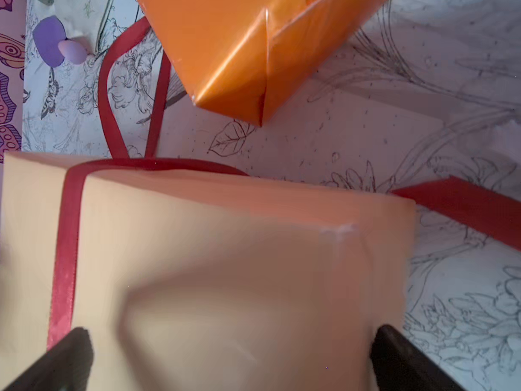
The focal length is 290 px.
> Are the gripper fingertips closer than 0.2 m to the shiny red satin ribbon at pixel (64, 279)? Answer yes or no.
Yes
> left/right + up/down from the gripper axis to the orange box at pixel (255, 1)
1.1 cm right and 9.8 cm up
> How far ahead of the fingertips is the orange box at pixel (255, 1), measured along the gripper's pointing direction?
Roughly 10.0 cm
